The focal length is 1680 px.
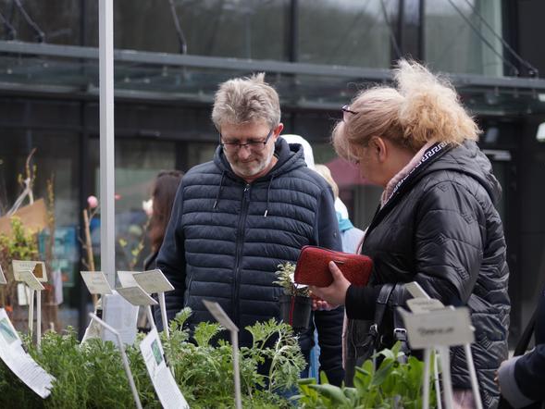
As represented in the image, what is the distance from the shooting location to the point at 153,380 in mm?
3294

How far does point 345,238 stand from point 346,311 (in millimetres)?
3076

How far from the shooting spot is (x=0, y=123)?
15.3 metres

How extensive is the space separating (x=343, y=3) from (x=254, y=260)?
1280cm

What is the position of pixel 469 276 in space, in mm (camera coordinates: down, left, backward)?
(175, -481, -4107)

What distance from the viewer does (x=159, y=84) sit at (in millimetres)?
15543

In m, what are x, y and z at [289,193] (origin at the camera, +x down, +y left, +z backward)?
(-0.03, -0.05, -5.25)

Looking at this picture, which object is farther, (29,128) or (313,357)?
(29,128)

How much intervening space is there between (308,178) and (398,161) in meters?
0.92

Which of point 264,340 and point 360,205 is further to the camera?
point 360,205

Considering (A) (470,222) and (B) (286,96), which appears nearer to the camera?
(A) (470,222)

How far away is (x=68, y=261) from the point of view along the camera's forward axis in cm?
1574

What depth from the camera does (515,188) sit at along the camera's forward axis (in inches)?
753

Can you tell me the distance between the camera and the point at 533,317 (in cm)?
426

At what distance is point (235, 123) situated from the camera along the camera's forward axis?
16.8 feet

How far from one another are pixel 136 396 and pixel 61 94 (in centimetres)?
1232

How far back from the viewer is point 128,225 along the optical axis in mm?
16017

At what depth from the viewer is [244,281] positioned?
516 cm

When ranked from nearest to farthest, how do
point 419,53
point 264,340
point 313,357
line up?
point 264,340
point 313,357
point 419,53

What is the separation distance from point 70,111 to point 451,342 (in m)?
13.4

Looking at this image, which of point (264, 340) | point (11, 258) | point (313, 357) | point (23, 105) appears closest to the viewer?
point (264, 340)

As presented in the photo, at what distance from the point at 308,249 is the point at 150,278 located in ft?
1.49

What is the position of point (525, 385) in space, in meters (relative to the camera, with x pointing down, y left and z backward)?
(0.39, -0.54, -3.63)
